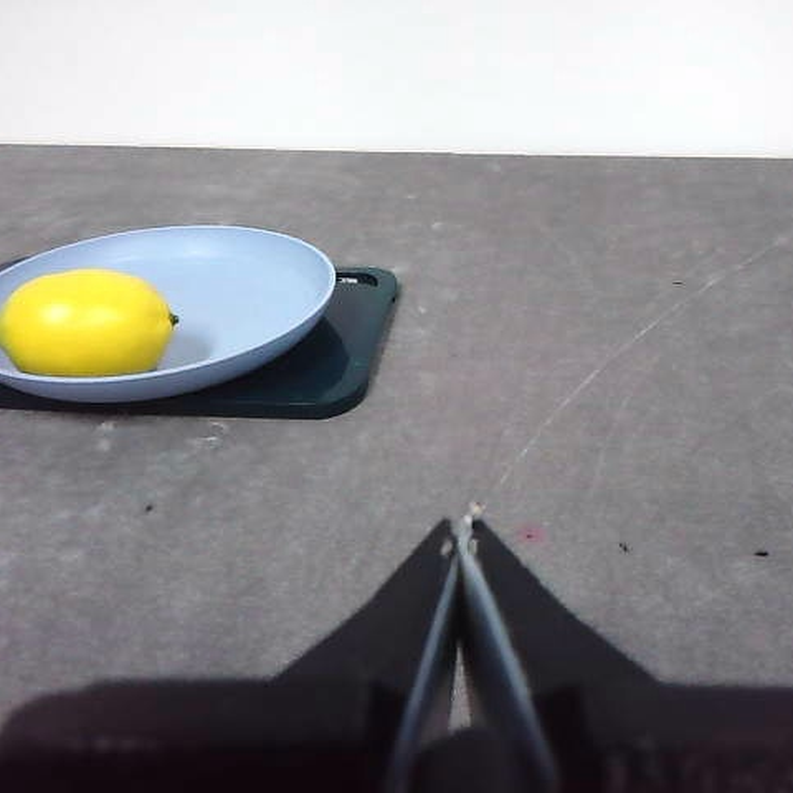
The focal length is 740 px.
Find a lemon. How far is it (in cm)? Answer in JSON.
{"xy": [83, 322], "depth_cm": 33.8}
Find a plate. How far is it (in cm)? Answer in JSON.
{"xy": [258, 284], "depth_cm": 45.9}
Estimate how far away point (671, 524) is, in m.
0.302
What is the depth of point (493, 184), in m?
0.658
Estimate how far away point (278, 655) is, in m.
0.251
